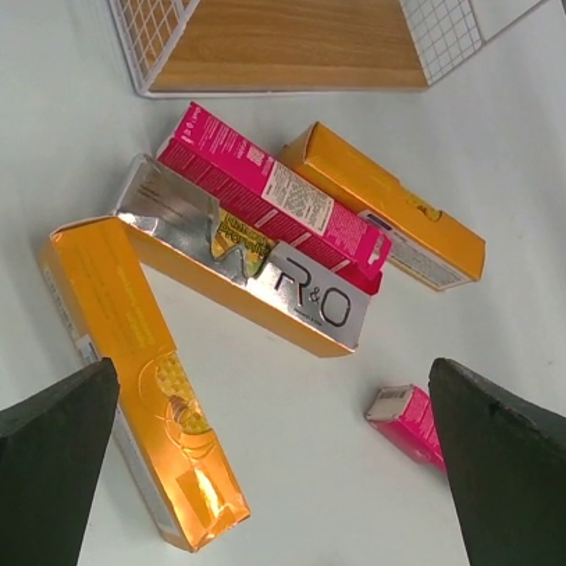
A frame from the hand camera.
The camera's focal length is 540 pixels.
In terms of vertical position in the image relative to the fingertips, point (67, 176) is further up.
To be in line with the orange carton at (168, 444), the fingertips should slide 6 cm to the left.
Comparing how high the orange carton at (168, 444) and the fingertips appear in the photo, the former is lower.
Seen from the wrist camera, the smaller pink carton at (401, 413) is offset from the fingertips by 9 cm to the right.
